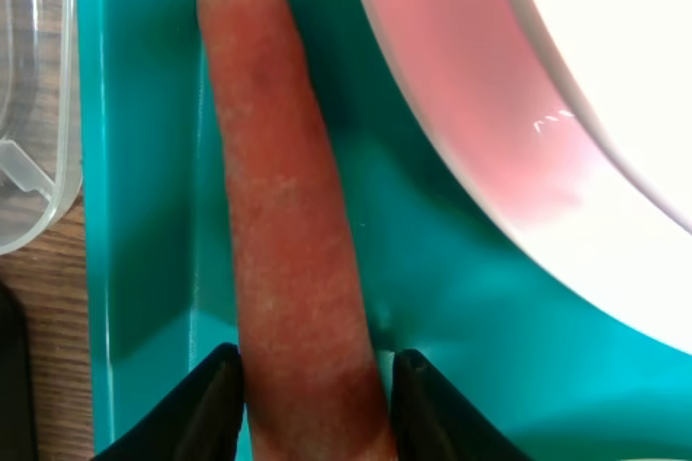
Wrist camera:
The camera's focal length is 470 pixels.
Dragging the teal tray located at <595, 394> to the left in the image: toward the centre or away from the centre?
1) away from the centre 2) toward the centre
2)
Which direction, right or left, would you tug the teal tray located at <595, 394> to get it farther from the middle of the image?
1) right 2) left
1)
